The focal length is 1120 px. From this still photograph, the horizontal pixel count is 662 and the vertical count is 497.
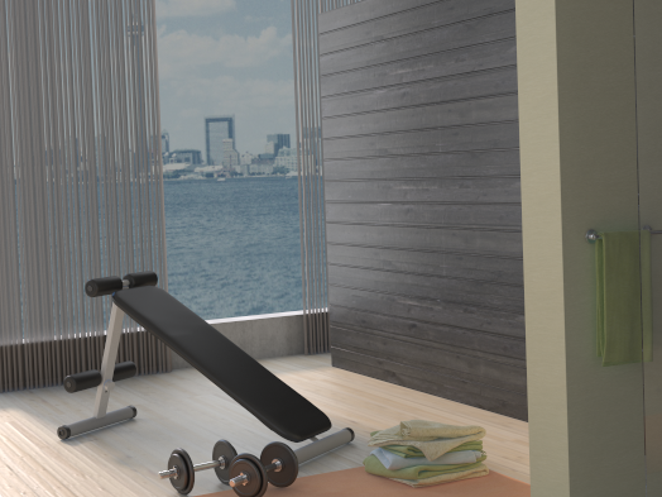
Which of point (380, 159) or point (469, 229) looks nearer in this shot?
point (469, 229)

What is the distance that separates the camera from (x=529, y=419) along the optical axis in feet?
12.4

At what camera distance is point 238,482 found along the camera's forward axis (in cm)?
403

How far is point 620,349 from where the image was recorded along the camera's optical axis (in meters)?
3.63

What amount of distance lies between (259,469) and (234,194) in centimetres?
3224

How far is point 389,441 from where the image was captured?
4.33 meters

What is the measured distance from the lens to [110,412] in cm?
544

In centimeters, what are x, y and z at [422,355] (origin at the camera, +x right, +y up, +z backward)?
(48, -57, -598)

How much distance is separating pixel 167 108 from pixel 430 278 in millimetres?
31006

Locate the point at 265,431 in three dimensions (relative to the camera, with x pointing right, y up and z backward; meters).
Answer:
(-0.30, -0.85, -5.21)

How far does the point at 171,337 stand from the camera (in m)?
4.91

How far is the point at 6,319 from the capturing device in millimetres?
6382

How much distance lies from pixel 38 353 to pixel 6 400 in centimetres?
39

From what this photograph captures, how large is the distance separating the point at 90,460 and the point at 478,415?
1.85 metres

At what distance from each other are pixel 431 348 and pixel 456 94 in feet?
4.38

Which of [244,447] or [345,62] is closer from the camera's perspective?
[244,447]

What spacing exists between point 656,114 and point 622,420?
108cm

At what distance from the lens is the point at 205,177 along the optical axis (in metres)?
36.1

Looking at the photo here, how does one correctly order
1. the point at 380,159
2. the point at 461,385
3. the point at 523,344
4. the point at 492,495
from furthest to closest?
1. the point at 380,159
2. the point at 461,385
3. the point at 523,344
4. the point at 492,495

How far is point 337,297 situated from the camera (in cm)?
676

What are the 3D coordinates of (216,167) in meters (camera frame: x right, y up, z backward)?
(-3.70, 2.61, -36.03)

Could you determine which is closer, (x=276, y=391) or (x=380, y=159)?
(x=276, y=391)

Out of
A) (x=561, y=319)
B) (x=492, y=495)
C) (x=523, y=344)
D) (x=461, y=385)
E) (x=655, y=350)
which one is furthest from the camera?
(x=461, y=385)
